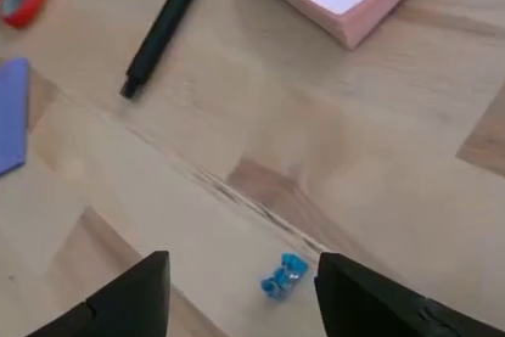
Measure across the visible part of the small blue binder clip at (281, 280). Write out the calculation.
Actual span ≈ 1.7 cm
Edge pixels: (268, 297), (300, 256)
Span in pixels = sqrt((300 - 268)^2 + (297 - 256)^2) = 52 px
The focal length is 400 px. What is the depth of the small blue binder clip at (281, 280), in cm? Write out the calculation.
Distance from the camera = focal length * actual span / span in pixels = 400 * 1.7 / 52 = 13.1 cm
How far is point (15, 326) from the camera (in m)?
0.189
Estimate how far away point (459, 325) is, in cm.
6.5
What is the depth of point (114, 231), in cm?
17.6
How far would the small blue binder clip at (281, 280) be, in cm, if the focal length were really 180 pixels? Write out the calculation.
Distance from the camera = focal length * actual span / span in pixels = 180 * 1.7 / 52 = 5.9 cm
